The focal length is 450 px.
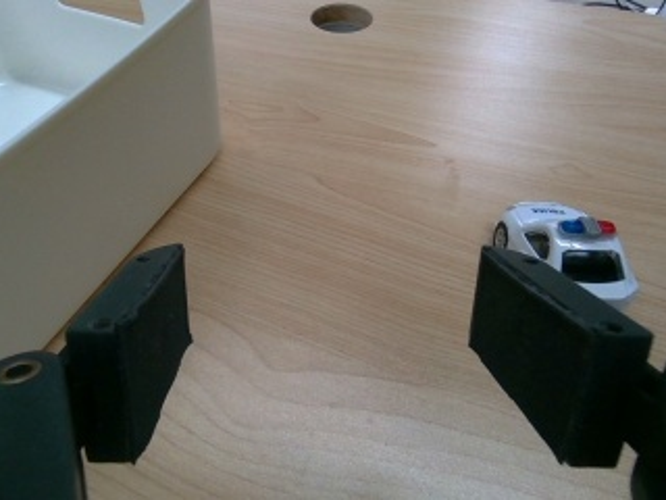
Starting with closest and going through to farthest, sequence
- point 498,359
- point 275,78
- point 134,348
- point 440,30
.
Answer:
point 134,348 < point 498,359 < point 275,78 < point 440,30

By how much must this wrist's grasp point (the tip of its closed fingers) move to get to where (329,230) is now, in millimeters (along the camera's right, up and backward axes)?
(0, 18, -113)

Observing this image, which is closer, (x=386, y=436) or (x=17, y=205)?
(x=17, y=205)

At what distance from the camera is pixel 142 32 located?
0.782 ft

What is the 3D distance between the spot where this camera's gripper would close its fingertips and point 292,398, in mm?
79

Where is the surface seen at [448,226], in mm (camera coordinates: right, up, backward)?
(57, 12, -231)

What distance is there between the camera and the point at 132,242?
202 millimetres

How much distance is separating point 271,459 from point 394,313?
7.8 centimetres

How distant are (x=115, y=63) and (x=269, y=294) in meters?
0.109

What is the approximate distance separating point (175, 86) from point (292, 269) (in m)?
0.095

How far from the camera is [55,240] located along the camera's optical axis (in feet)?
0.506

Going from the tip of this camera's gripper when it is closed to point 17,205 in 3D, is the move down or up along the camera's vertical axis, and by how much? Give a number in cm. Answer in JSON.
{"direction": "up", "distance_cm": 2.3}

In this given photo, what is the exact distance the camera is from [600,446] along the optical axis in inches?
2.99

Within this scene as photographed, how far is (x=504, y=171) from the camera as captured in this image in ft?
0.848

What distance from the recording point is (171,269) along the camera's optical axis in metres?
0.086

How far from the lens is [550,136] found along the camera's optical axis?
0.279 m

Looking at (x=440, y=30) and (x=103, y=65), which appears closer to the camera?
(x=103, y=65)

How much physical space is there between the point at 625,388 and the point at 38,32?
1.110ft

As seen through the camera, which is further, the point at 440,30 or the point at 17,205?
the point at 440,30

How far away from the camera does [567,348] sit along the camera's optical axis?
0.075 metres

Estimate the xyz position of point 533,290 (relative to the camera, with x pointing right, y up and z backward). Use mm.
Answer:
(36, -7, -84)

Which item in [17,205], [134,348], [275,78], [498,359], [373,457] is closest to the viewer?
[134,348]

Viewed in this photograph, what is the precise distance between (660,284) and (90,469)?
0.250 m

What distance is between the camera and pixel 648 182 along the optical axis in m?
0.258

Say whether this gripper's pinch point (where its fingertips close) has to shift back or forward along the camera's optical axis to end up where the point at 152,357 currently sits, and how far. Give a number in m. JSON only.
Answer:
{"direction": "back", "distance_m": 0.037}

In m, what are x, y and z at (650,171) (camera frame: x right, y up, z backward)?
(0.173, 0.043, -0.264)

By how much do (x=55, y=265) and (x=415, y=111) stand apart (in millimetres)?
222
